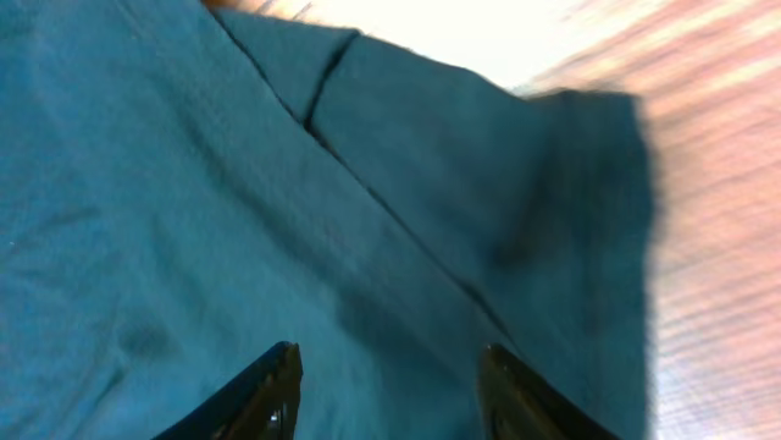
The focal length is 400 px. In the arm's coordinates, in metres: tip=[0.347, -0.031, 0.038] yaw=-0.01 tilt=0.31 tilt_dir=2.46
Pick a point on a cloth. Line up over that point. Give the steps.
Cloth: pixel (281, 183)
Where the gripper would land: (419, 287)
Offset right in the image ~ -0.052 m
Offset up in the image ~ 0.034 m
Image right, in the arm's axes = (cos(yaw), sin(yaw)) = (cos(-0.01), sin(-0.01)) = (1.000, -0.010)
Image up, in the arm's axes = (-sin(yaw), cos(yaw)) = (0.010, 1.000)
Move = offset right * image right + offset up * image up = -0.052 * (1.000, -0.010) + 0.034 * (0.010, 1.000) = (-0.052, 0.035) m
Target = tip + move = (0.347, -0.031) + (-0.052, 0.035) = (0.295, 0.004) m
Length of the move = sqrt((-0.052)**2 + 0.035**2) = 0.063 m
Lined up before the move (within 0.02 m)? 0.063 >= 0.02, so no
